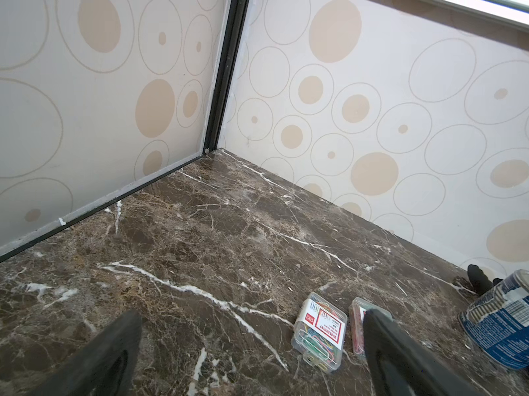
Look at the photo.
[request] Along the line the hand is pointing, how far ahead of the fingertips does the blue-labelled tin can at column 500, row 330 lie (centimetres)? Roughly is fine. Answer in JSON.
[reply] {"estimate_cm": 14}
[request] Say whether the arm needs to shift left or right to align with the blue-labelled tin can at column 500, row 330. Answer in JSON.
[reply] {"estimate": "right"}
